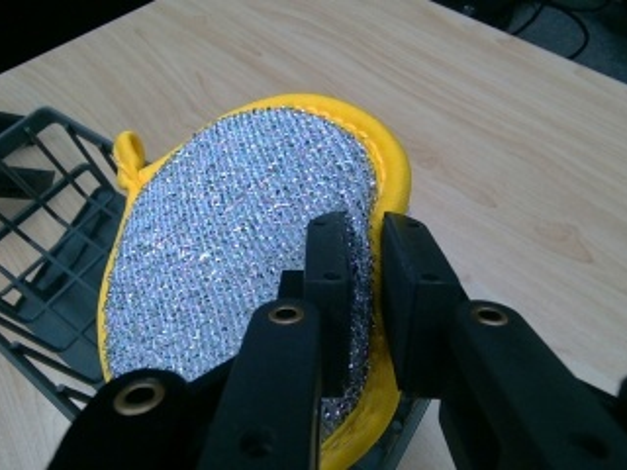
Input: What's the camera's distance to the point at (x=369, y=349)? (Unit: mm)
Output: 98 mm.
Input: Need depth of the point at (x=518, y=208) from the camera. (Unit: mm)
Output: Estimated at 280 mm.
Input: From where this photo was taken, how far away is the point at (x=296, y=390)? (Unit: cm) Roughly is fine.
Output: It's 6 cm away.
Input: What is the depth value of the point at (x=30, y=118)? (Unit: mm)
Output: Estimated at 217 mm.
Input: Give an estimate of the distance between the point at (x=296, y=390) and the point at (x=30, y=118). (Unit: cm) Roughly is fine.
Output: Approximately 23 cm.
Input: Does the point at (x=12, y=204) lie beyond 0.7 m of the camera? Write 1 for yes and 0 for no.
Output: 0
